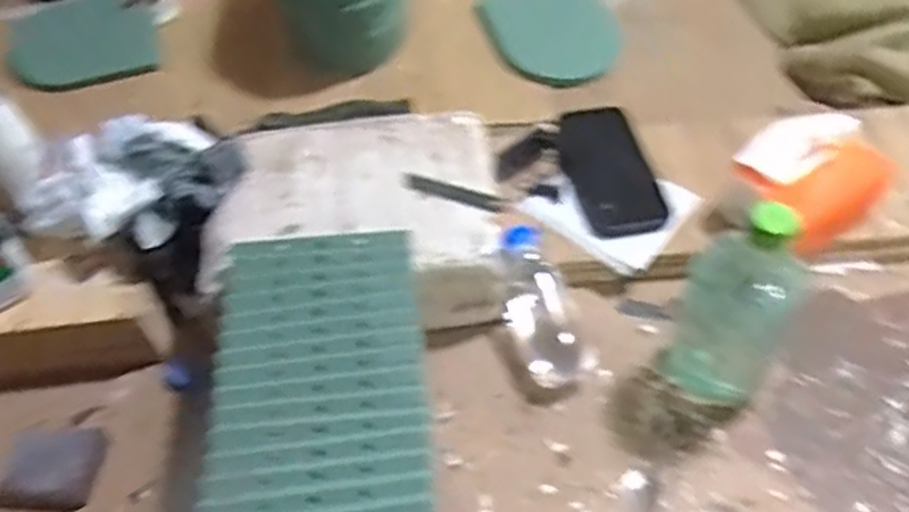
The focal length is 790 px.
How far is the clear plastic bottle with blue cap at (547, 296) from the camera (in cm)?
69.3
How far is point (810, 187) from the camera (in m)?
0.678
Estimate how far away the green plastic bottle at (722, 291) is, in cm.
60.2
